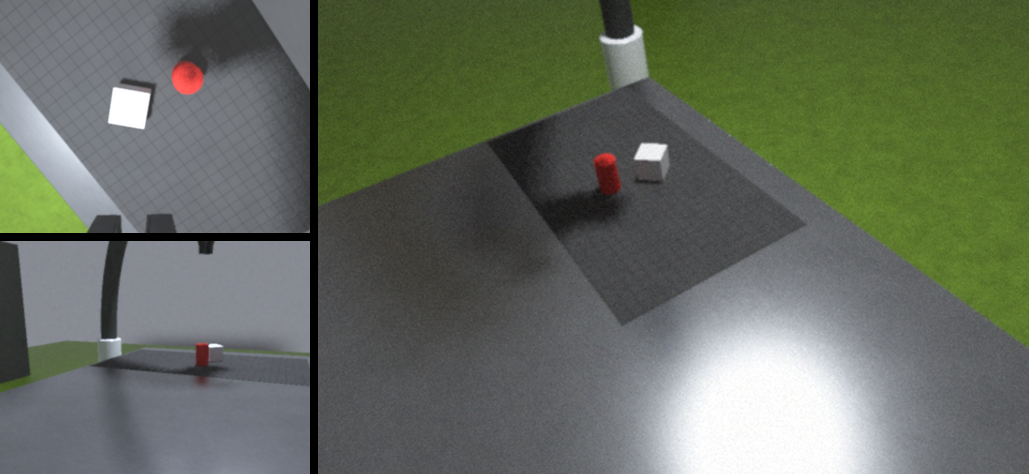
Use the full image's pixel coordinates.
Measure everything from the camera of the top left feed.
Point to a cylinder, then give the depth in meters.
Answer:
(186, 77), 0.319 meters

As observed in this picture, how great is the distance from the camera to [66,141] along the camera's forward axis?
39.3cm

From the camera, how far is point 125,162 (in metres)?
0.397

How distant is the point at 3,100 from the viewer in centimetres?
38.4

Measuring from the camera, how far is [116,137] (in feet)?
1.279

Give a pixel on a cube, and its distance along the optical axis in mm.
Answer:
[130,106], 340 mm
